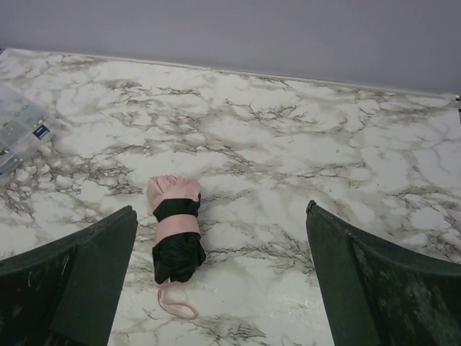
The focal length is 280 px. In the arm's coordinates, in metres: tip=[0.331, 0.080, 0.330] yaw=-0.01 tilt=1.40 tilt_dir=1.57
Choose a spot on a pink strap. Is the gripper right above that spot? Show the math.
Pink strap: pixel (166, 303)
Going straight down, the gripper lands at: (244, 294)
Error right in the picture ≈ -0.118 m
Error up in the picture ≈ -0.010 m
Picture right, in the arm's axes = (cos(yaw), sin(yaw)) = (cos(-0.01), sin(-0.01)) = (1.000, -0.010)
Picture up, in the arm's axes = (-sin(yaw), cos(yaw)) = (0.010, 1.000)
Move = error right · picture right + error up · picture up = -0.118 · (1.000, -0.010) + (-0.010) · (0.010, 1.000) = (-0.118, -0.009) m
Target = tip + move = (0.331, 0.080) + (-0.118, -0.009) = (0.213, 0.071) m
Length of the move = √((-0.118)² + (-0.009)²) = 0.118 m
Lined up (within 0.02 m)? 0.118 ≥ 0.02, so no
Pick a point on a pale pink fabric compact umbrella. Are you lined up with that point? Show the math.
Pale pink fabric compact umbrella: pixel (173, 196)
Going straight down, the gripper lands at: (244, 294)
Error right in the picture ≈ -0.102 m
Error up in the picture ≈ 0.135 m
Picture right, in the arm's axes = (cos(yaw), sin(yaw)) = (cos(-0.01), sin(-0.01)) = (1.000, -0.010)
Picture up, in the arm's axes = (-sin(yaw), cos(yaw)) = (0.010, 1.000)
Move = error right · picture right + error up · picture up = -0.102 · (1.000, -0.010) + 0.135 · (0.010, 1.000) = (-0.101, 0.136) m
Target = tip + move = (0.331, 0.080) + (-0.101, 0.136) = (0.230, 0.216) m
Length of the move = √((-0.101)² + 0.136²) = 0.169 m
Lined up (within 0.02 m)? 0.169 ≥ 0.02, so no
